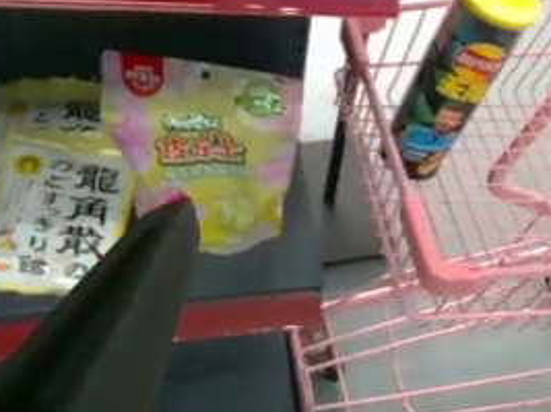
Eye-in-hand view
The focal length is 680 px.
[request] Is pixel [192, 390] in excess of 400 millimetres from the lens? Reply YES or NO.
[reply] YES
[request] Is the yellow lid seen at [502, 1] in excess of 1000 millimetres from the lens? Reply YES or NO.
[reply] NO
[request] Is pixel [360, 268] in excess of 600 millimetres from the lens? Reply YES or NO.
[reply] YES
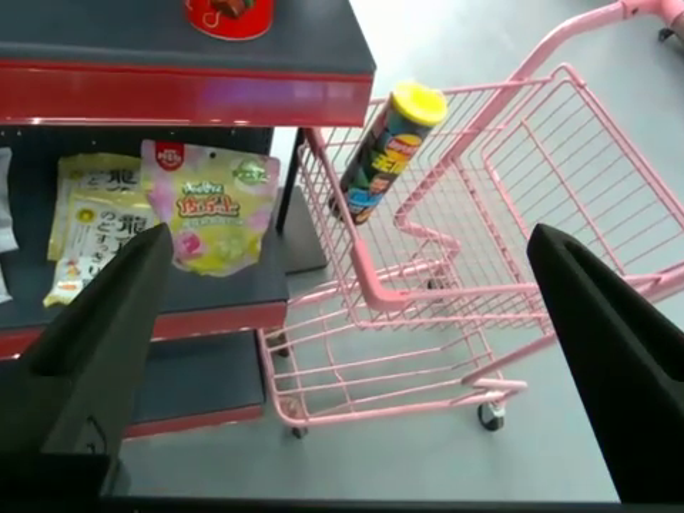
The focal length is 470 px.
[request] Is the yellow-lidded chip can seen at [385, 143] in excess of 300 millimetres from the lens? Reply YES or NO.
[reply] YES
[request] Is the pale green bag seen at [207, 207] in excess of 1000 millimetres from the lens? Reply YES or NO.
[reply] NO
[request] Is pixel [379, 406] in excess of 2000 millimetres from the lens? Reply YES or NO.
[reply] NO
